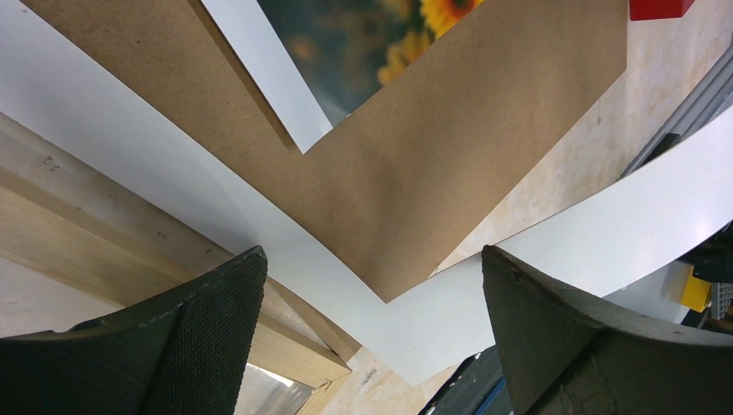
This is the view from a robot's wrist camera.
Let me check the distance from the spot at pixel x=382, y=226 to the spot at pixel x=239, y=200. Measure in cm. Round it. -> 7 cm.
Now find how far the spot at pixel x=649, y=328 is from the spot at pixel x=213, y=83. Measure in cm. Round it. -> 13 cm.
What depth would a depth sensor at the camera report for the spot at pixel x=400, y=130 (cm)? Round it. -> 18 cm.
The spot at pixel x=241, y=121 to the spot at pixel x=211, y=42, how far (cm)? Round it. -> 3 cm.
